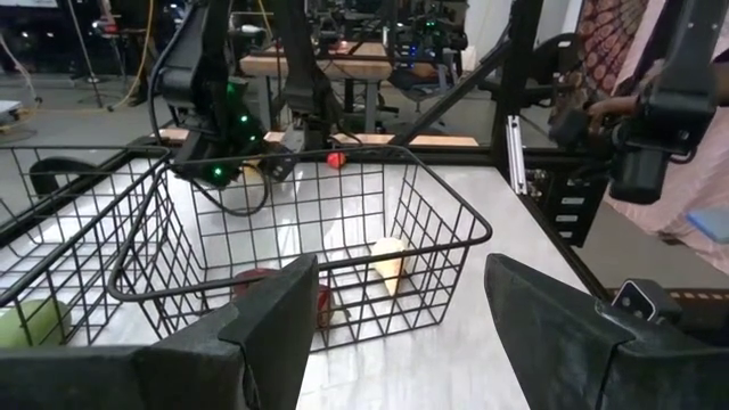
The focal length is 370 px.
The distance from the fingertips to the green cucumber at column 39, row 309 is 37 cm.
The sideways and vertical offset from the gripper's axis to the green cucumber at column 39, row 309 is 30 cm left and 14 cm down.
